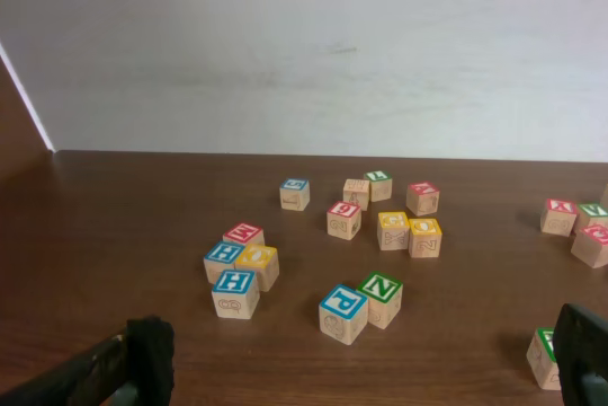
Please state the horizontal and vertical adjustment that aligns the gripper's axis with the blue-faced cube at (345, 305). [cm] 0.4 cm left and 12.7 cm down
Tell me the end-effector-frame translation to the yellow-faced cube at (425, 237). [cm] 7.6 cm right, 12.5 cm down and 25.4 cm forward
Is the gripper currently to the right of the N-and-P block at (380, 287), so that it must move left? No
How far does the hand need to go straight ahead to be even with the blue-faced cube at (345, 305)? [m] About 0.154 m
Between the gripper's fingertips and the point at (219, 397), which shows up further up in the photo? The gripper's fingertips
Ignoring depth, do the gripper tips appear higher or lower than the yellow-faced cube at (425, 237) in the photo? Lower
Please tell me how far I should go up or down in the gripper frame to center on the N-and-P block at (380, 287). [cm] 12.6 cm down
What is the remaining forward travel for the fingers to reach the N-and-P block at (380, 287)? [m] About 0.175 m
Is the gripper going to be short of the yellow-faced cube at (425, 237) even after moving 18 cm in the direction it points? Yes
